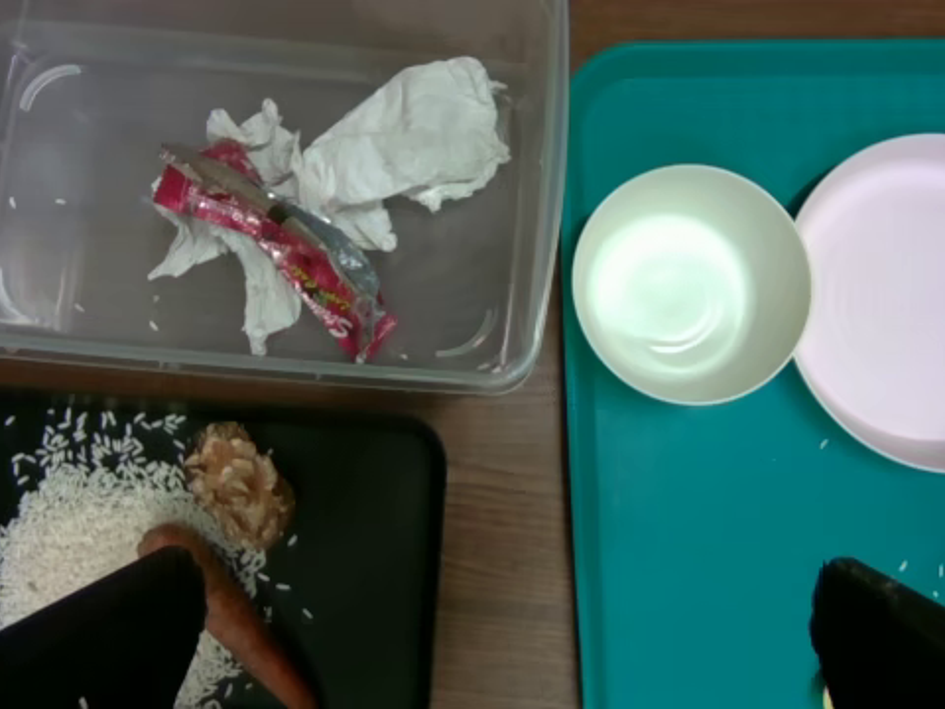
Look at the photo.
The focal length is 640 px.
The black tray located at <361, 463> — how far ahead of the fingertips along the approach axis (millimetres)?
213 mm.
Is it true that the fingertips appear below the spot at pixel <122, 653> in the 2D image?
No.
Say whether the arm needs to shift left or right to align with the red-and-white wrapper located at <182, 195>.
For the red-and-white wrapper located at <182, 195>, it's left.
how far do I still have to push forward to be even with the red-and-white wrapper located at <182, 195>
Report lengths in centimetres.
The red-and-white wrapper located at <182, 195> is 24.0 cm ahead.
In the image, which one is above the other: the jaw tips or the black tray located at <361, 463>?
In the image, the black tray located at <361, 463> is above the jaw tips.
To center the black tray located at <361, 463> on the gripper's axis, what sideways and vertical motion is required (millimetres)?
The alignment correction needed for the black tray located at <361, 463> in the tool frame is 80 mm to the left and 132 mm down.
